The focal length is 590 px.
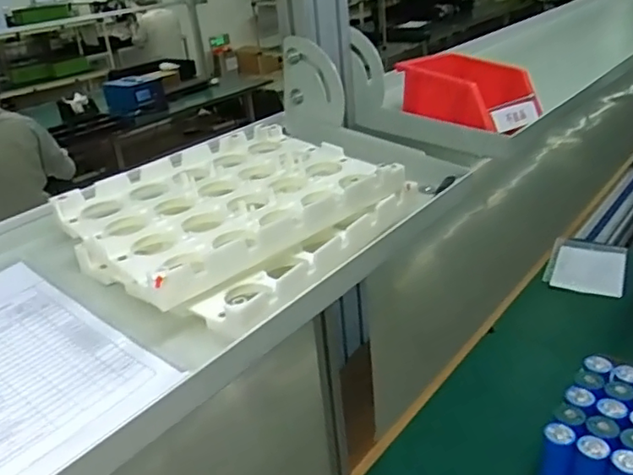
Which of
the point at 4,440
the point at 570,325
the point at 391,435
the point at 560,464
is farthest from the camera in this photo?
the point at 570,325

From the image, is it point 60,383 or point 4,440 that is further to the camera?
point 60,383

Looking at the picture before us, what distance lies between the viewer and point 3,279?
456mm

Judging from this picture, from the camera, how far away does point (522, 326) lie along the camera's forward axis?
4.581 ft

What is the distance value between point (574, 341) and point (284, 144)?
1.061 metres

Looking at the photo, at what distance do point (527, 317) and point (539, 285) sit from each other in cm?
8.7

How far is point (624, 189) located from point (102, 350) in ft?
6.993

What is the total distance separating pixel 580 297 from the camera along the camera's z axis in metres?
1.381

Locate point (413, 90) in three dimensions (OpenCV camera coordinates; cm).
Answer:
(12.2, -18.3, 74.3)

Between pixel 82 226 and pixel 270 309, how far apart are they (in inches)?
7.32

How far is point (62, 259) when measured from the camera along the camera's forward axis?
0.477 m

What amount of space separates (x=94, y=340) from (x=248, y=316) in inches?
4.39

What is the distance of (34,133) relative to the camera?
8.748 feet

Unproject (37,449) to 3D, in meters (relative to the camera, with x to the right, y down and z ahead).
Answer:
(-0.153, 0.116, 0.325)

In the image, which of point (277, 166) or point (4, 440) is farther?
point (277, 166)

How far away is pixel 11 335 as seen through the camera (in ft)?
1.329

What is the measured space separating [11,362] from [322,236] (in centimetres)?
24.4

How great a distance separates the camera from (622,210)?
206.3 cm

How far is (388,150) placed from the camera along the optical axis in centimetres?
65.6

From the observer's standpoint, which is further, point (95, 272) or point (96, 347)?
point (95, 272)

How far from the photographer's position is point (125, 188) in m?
0.510

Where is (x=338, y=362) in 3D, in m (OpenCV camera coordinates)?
(0.033, 0.185, 0.881)

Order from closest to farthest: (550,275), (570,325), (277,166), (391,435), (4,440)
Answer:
(4,440)
(277,166)
(391,435)
(570,325)
(550,275)
